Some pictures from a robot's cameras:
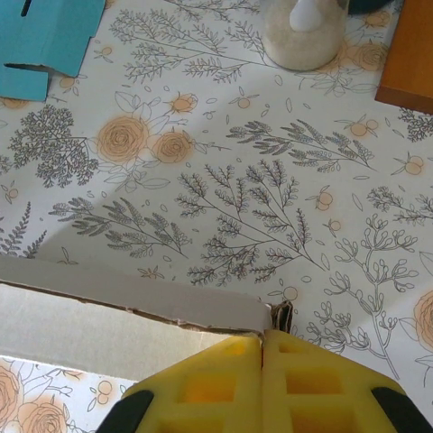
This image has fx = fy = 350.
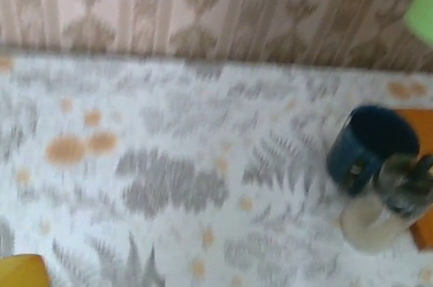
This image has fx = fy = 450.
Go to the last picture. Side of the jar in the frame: right.
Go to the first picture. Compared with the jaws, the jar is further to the right in the image.
